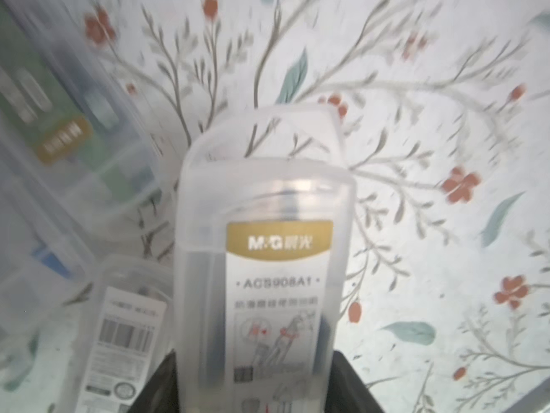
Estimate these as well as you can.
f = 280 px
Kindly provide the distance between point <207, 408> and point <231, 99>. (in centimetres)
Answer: about 10.8 centimetres
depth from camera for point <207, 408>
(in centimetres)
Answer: about 7.0 centimetres
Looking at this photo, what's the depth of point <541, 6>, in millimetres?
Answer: about 141 millimetres
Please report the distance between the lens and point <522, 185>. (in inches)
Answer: about 5.9 inches
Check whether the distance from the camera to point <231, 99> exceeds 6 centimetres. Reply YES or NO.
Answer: YES
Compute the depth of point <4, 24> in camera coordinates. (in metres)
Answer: about 0.099 metres
